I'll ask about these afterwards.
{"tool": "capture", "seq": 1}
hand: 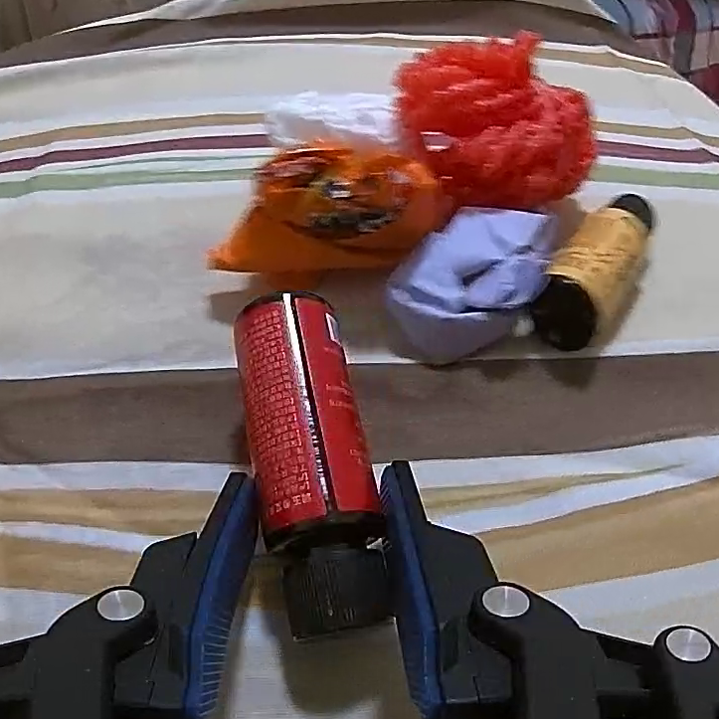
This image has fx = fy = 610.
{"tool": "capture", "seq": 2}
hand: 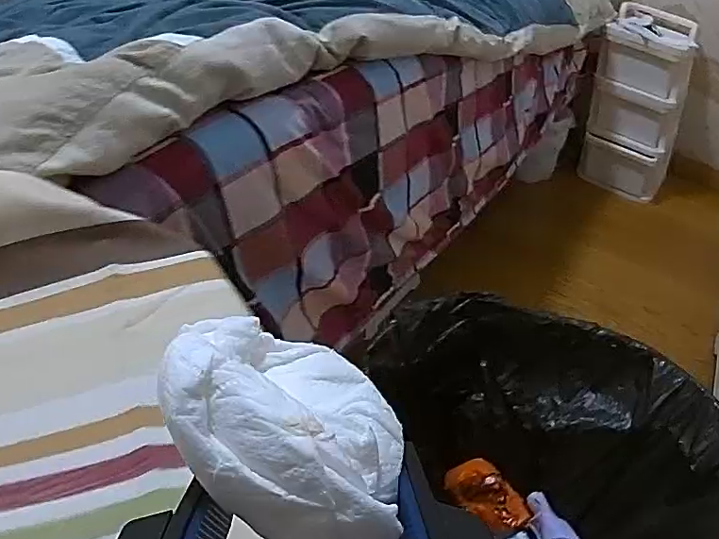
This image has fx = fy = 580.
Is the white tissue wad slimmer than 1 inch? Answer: Nope.
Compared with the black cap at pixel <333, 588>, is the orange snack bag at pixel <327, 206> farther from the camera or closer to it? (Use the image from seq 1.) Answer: Farther.
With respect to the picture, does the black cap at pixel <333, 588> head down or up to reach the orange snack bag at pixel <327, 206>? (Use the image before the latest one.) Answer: Up.
